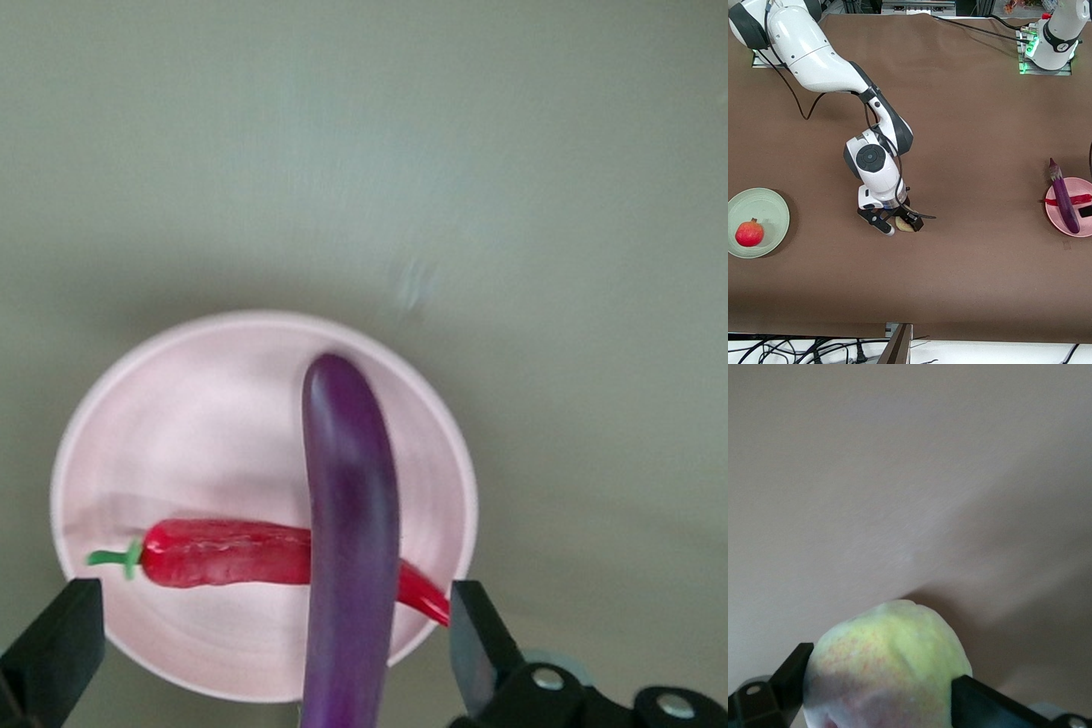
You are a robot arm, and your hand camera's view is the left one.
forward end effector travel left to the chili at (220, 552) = 4.9 inches
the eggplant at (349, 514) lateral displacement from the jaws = 1.0 inches to the right
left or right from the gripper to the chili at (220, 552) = left
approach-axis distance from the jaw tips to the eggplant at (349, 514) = 3.6 inches
